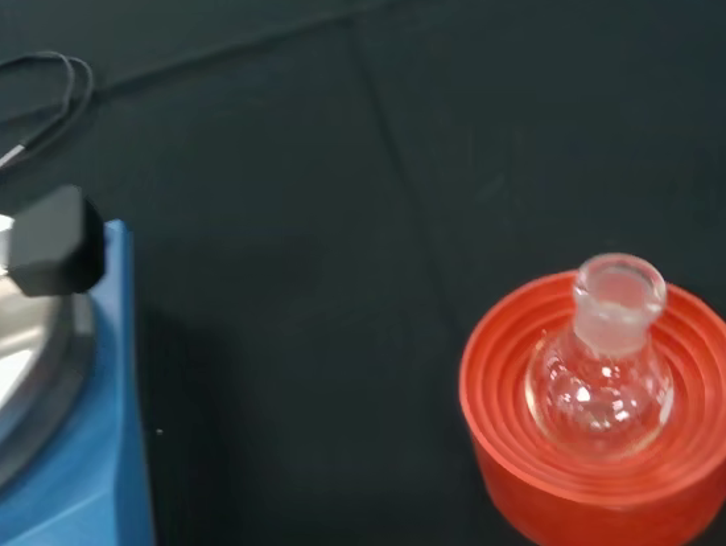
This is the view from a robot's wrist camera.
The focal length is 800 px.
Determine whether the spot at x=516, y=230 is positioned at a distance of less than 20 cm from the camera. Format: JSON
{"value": false}
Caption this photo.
A clear glass flask sits in a red ribbed stand on a black surface, near a blue device.
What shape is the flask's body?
The flask's body is round, like a bulb.
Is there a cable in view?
Yes, a dark one.
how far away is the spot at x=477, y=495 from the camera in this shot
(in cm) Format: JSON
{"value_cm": 31.2}
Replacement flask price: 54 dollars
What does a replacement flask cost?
A replacement flask costs 54 dollars.
